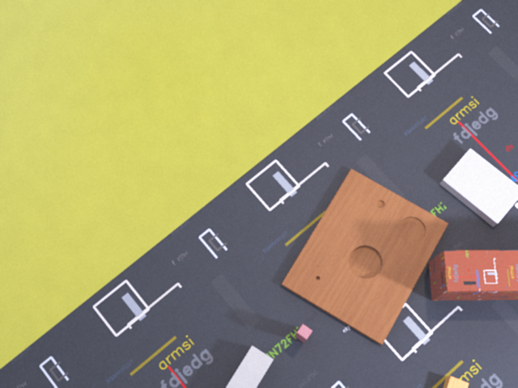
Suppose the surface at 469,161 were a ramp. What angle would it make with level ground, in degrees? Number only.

0

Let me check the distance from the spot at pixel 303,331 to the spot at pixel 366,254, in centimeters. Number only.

16

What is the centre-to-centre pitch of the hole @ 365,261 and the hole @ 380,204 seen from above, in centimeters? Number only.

9

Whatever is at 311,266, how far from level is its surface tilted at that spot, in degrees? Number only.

0

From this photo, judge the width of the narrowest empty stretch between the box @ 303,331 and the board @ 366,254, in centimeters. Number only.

4

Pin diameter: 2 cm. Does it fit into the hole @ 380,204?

No.

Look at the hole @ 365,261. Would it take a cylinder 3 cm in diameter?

Yes.

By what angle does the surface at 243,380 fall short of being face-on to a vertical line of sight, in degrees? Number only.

0

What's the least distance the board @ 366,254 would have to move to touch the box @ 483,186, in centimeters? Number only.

4

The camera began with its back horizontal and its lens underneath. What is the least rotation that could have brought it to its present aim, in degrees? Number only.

17

